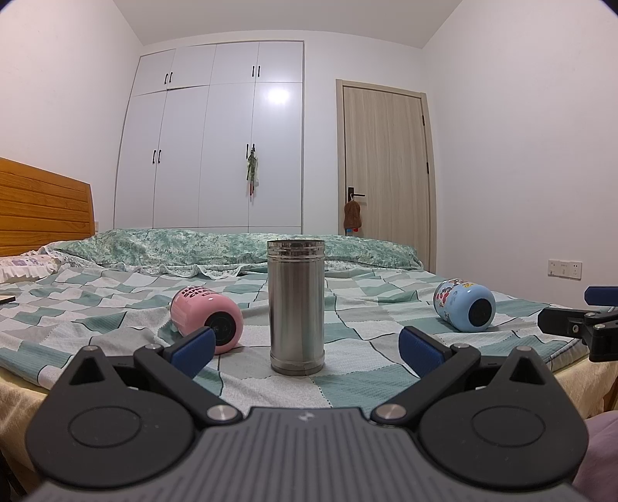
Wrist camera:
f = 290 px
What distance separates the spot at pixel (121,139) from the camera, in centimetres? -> Roughly 211.3 cm
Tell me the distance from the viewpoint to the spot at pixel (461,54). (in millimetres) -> Roughly 1703 mm
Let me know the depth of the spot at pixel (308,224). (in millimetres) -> Roughly 2325 mm
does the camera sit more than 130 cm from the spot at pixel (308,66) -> Yep
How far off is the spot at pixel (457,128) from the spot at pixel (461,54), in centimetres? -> Roughly 68.9 cm
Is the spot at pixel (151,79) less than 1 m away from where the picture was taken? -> Nope
